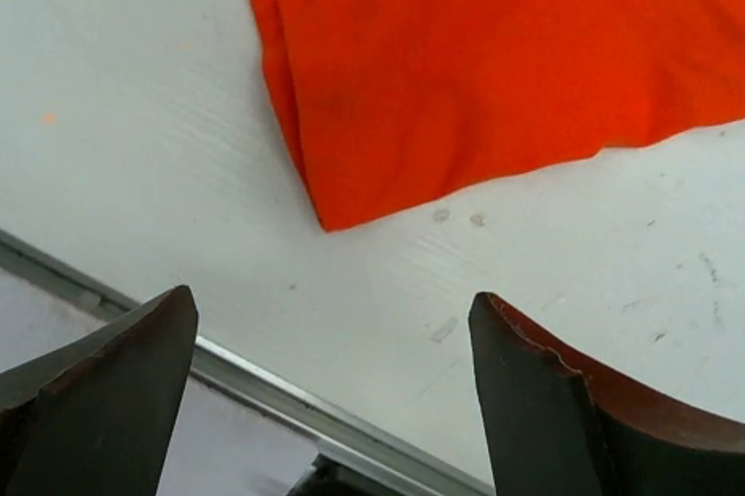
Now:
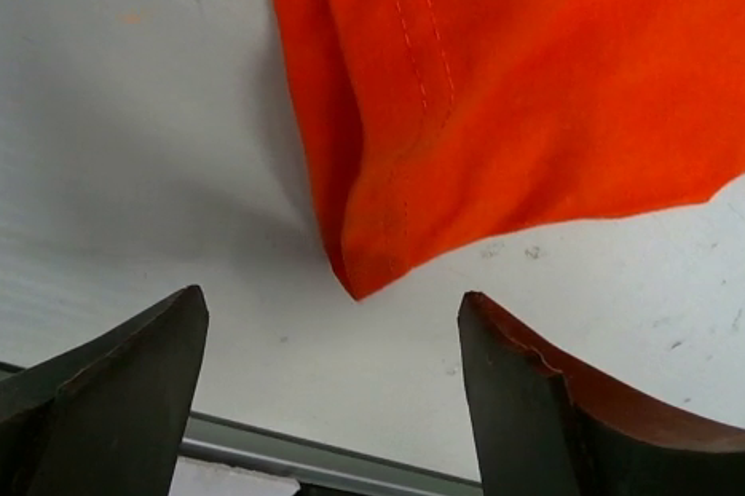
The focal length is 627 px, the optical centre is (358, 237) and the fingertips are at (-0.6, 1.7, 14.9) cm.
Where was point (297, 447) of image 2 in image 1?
[318, 415]
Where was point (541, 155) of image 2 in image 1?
[452, 125]
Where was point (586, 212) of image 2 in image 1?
[496, 171]
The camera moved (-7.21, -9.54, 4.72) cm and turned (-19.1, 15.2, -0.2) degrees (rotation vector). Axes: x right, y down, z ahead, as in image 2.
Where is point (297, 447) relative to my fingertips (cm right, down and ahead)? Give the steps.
Same point in image 1: (318, 415)
Lens distortion: small
Without the rotation = (318, 415) rotated by (19.1, -15.2, 0.2) degrees = (147, 203)
Shift in y = 203 - 447 = -244 px
Pixels from centre = 203 - 237 = -34 px
Depth = (focal length · move down - pixels from centre · move ahead) / shift = (627 · (-9.54) - (-34) · 4.72) / (-244) = (-5981.58 - (-160.48)) / (-244) = -5821.1 / (-244) = 23.9 cm
Right of the camera = (x - centre x) · depth / focal length = (297 - 358) · 23.9 / 627 = -2.3 cm
Down from the camera = (y - centre y) · depth / focal length = (447 - 237) · 23.9 / 627 = 8.0 cm
Offset = (right, down, depth) - fingertips = (-2.3, 8.0, 23.9) - (-0.6, 1.7, 14.9) = (-1.7, 6.3, 9.0) cm
Between the fingers? no
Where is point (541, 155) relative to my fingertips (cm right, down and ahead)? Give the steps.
Same point in image 1: (452, 125)
Lens distortion: small
Without the rotation = (452, 125) rotated by (19.1, -15.2, 0.2) degrees = (285, -114)
Shift in y = -114 - 155 = -269 px
Pixels from centre = -114 - 237 = -351 px
Depth = (focal length · move down - pixels from centre · move ahead) / shift = (627 · (-9.54) - (-351) · 4.72) / (-269) = (-5981.58 - (-1656.72)) / (-269) = -4324.86 / (-269) = 16.1 cm
Right of the camera = (x - centre x) · depth / focal length = (541 - 358) · 16.1 / 627 = 4.7 cm
Down from the camera = (y - centre y) · depth / focal length = (155 - 237) · 16.1 / 627 = -2.1 cm
Offset = (right, down, depth) - fingertips = (4.7, -2.1, 16.1) - (-0.6, 1.7, 14.9) = (5.3, -3.8, 1.2) cm
Between the fingers? no
